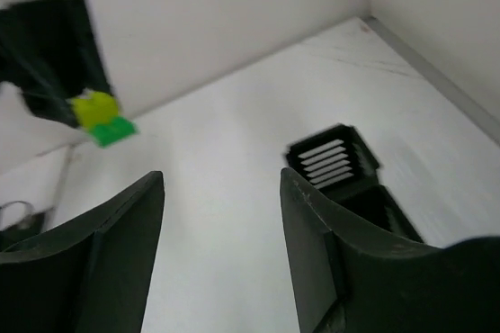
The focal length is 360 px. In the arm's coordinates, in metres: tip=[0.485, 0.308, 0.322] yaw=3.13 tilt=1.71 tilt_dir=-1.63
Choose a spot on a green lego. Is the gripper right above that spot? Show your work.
Green lego: pixel (108, 134)
Going straight down, the gripper lands: below the image
Gap right in the image ~ -0.118 m
Gap up in the image ~ 0.114 m
Image right, in the arm's axes = (cos(yaw), sin(yaw)) = (cos(3.13), sin(3.13)) = (-1.000, 0.012)
Image up, in the arm's axes = (-sin(yaw), cos(yaw)) = (-0.012, -1.000)
Move = gap right * image right + gap up * image up = -0.118 * (-1.000, 0.012) + 0.114 * (-0.012, -1.000) = (0.117, -0.115) m
Goal = tip + move = (0.485, 0.308) + (0.117, -0.115) = (0.602, 0.193) m
Length of the move = sqrt(0.117**2 + (-0.115)**2) = 0.164 m
Lined up (within 0.02 m)? 0.164 >= 0.02, so no
